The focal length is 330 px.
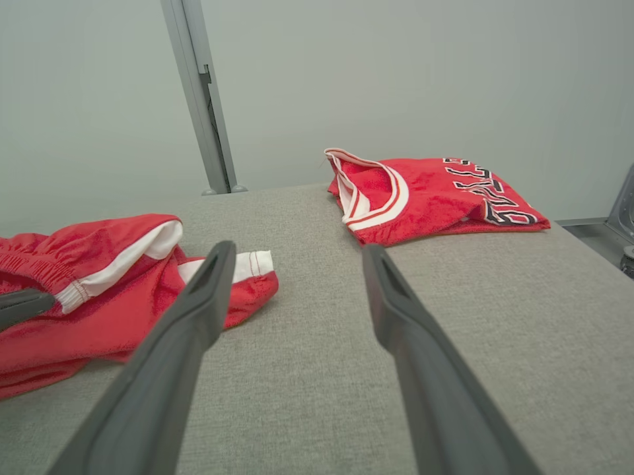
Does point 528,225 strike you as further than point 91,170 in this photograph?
No

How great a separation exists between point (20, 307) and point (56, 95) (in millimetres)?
635

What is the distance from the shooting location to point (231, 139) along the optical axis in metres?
0.679

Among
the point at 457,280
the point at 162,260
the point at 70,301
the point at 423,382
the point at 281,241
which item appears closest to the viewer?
the point at 423,382

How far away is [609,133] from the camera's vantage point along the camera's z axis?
738mm

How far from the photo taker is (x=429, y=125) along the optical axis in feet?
2.301

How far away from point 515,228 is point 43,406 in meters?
0.414

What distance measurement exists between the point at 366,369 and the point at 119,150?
0.699 meters

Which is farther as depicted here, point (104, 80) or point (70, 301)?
point (104, 80)

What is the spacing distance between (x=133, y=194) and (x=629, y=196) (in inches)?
45.94

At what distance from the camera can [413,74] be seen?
0.641 m

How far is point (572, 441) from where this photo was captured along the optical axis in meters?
0.173

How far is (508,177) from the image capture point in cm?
78.7

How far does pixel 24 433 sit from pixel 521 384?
303mm

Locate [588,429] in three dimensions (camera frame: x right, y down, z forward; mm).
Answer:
(149, 106, 177)

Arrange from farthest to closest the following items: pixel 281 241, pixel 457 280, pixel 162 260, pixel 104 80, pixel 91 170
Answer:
pixel 91 170 → pixel 104 80 → pixel 281 241 → pixel 457 280 → pixel 162 260

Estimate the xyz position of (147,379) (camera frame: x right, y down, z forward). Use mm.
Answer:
(-32, 27, 60)

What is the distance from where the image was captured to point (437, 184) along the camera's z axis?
366 mm

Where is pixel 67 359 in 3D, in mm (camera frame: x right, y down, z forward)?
(-160, 79, 197)

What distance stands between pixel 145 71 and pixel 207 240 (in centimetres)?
45.9

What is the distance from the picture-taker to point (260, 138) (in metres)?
0.684

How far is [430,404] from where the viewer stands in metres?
0.063

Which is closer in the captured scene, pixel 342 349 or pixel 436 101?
pixel 342 349
